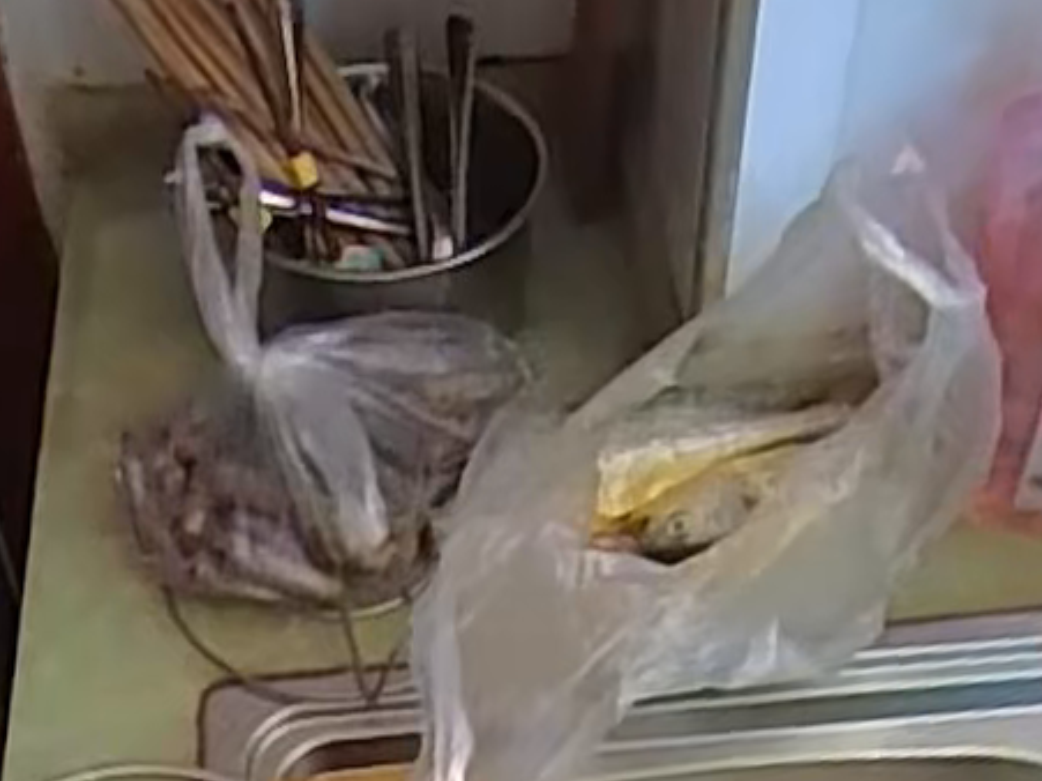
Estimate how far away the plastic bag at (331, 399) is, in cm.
68.6
